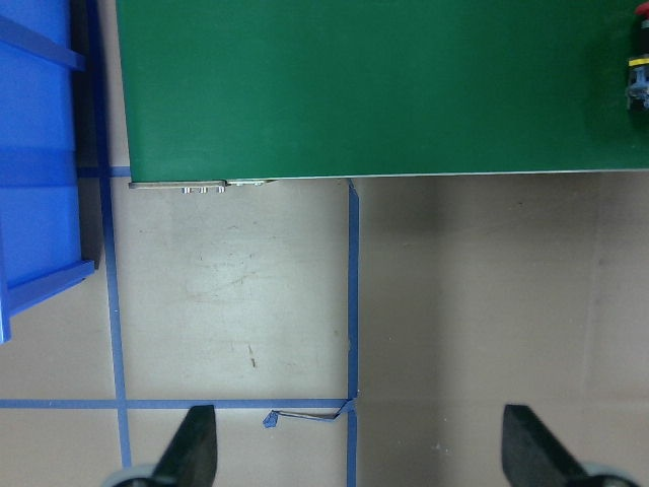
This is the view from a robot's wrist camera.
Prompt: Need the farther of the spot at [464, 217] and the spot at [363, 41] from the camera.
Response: The spot at [464, 217]

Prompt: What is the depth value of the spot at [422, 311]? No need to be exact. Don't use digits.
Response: Forty-eight centimetres

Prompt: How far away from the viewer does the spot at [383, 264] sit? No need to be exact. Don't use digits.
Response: Forty-seven centimetres

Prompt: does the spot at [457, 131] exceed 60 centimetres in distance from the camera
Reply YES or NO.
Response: NO

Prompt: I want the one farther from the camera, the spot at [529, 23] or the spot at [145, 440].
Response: The spot at [145, 440]

